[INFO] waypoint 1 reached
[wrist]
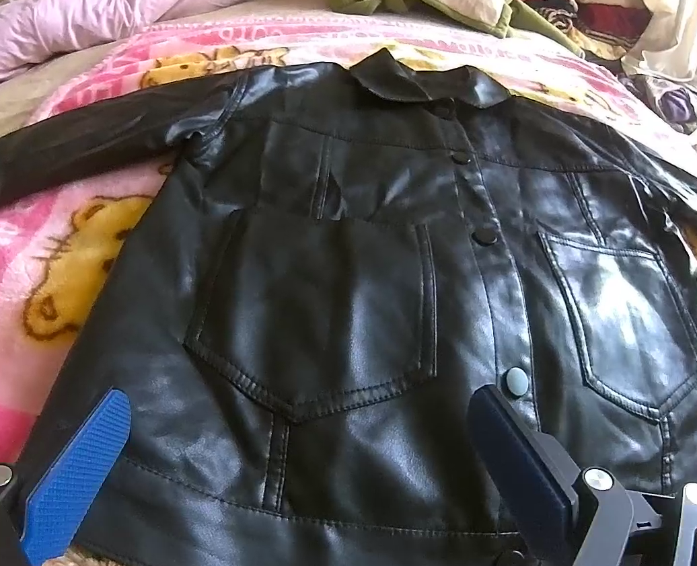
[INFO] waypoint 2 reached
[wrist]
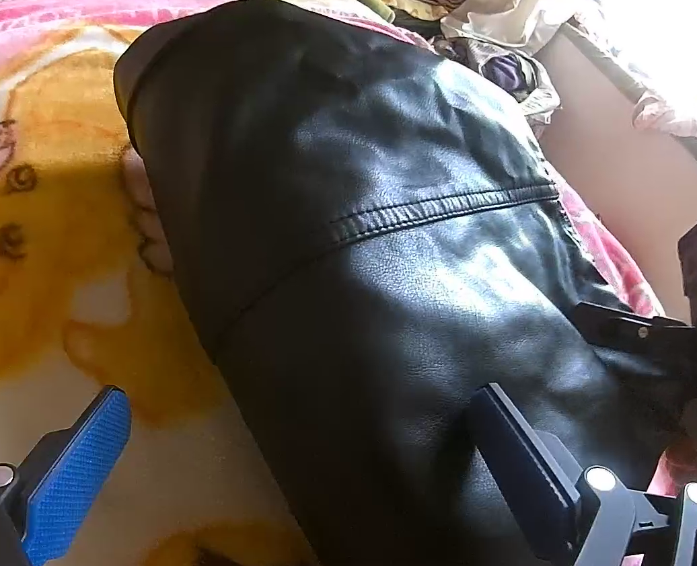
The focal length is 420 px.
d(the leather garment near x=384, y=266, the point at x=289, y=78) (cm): 8.5
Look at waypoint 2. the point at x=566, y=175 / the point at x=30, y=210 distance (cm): 183.7
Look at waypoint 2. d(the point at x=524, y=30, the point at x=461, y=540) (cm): 185.3
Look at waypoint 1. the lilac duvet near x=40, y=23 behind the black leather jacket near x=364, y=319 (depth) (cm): 29.4
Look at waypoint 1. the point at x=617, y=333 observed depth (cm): 23.9
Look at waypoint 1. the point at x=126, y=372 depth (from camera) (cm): 16.7
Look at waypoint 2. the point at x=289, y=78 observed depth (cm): 14.8
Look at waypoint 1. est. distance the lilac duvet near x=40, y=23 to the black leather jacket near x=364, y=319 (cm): 84.0
